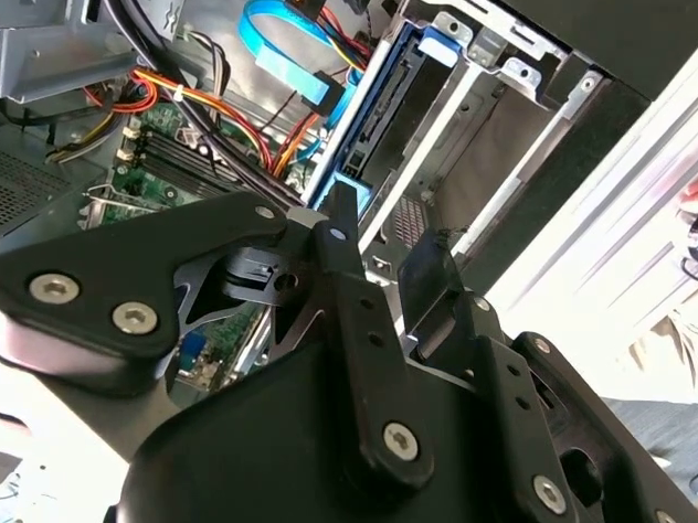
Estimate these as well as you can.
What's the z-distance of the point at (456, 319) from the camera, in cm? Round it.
It's roughly 12cm from the lens.
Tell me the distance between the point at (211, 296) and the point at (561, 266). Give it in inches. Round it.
Straight line: 15in.
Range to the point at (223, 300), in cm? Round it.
The point at (223, 300) sits about 10cm away.
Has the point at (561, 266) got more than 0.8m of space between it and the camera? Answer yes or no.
No.
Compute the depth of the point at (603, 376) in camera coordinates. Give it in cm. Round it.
Estimated at 72cm.
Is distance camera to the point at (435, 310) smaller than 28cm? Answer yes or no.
Yes.
